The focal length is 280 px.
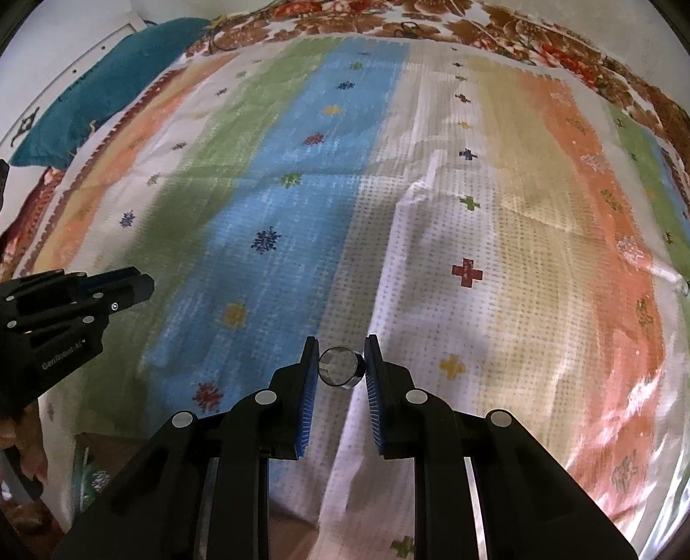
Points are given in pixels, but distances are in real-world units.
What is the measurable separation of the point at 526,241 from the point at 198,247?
0.251 m

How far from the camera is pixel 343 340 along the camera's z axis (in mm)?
154

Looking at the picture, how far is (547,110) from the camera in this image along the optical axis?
24.5 cm

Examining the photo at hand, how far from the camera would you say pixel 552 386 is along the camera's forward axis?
0.127m

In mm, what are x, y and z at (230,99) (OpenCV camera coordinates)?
(-157, -248, 295)

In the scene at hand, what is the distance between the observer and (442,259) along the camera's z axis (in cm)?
16.7

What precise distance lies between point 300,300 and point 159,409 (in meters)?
0.132

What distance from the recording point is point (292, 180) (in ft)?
0.698

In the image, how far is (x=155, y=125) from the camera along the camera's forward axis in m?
0.310

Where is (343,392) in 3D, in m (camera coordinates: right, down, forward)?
(-0.001, 0.062, 0.143)

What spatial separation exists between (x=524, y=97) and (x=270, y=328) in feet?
1.370

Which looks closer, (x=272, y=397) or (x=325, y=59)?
(x=272, y=397)

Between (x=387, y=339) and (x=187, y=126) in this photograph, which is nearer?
(x=387, y=339)

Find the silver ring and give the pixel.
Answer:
(340, 366)

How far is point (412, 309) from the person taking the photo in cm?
15.7

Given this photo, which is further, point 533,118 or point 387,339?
point 533,118

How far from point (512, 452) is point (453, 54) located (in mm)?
511

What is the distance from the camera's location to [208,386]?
15.3cm
